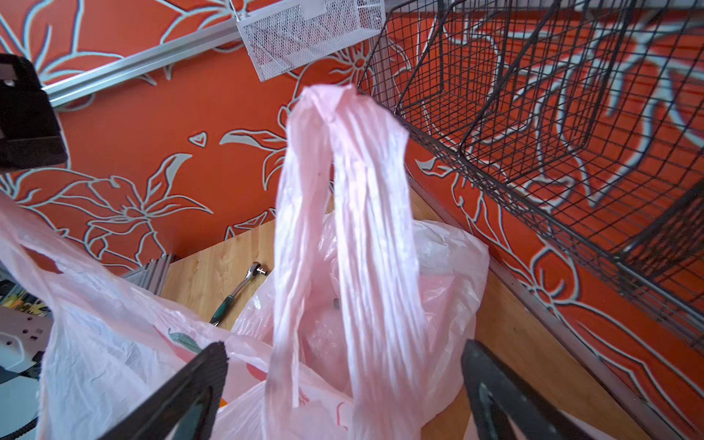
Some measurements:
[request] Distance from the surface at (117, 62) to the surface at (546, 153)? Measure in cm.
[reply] approximately 73.1 cm
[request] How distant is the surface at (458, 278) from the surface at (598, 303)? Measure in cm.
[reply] approximately 16.8 cm
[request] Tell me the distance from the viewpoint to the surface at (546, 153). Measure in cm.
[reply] approximately 31.6 cm
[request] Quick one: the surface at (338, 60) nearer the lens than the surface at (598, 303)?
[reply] no
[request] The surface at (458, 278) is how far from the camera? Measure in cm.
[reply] approximately 40.6 cm
